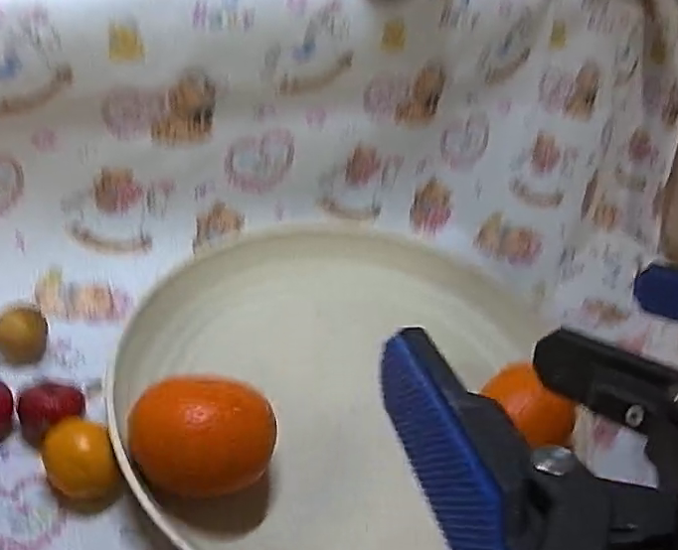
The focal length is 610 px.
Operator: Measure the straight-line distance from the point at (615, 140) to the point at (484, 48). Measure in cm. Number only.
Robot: 17
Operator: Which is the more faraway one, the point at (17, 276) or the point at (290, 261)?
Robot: point at (290, 261)
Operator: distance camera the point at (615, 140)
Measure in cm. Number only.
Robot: 42
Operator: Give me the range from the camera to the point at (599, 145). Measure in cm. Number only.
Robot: 39
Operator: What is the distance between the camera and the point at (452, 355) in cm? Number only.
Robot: 29
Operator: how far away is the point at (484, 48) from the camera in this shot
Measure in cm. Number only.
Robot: 32
